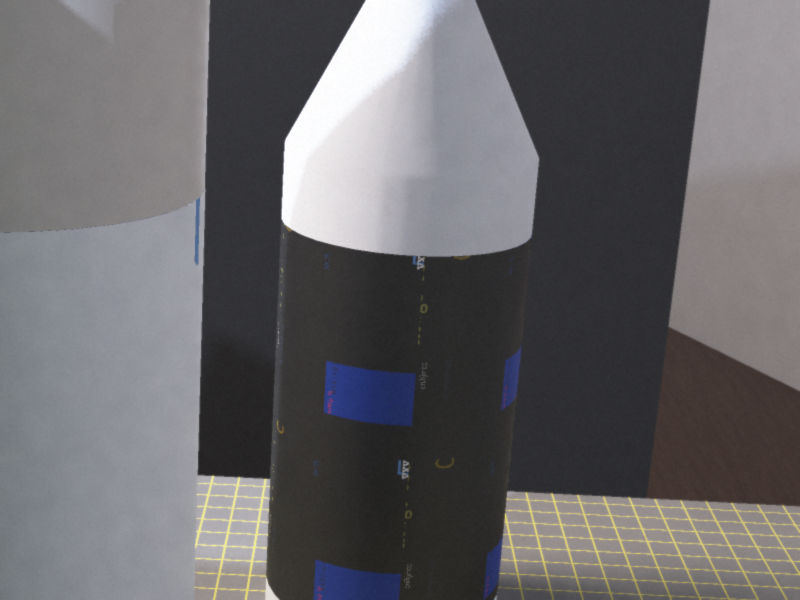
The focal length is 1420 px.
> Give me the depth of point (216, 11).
767 mm
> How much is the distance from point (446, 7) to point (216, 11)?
440 mm
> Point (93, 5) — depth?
222 mm
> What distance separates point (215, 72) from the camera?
776 mm
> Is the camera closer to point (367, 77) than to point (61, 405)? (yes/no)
No
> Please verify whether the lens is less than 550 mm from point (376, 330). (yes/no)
Yes
